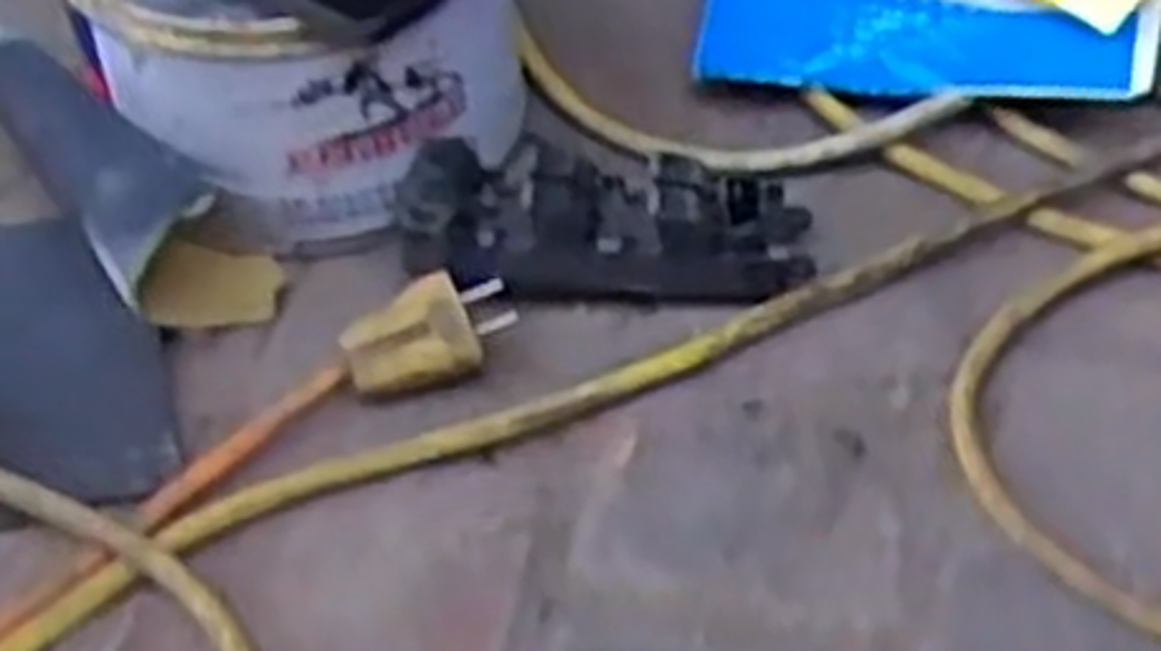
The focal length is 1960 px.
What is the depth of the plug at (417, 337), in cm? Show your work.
Edges: (341, 361), (514, 308)
True span ≈ 6.0 cm
Span in the image = √((514 - 341)² + (361 - 308)²) = 181 px
Distance from the camera = focal length · true span / span in the image = 1960 · 6.0 / 181 = 65.0 cm
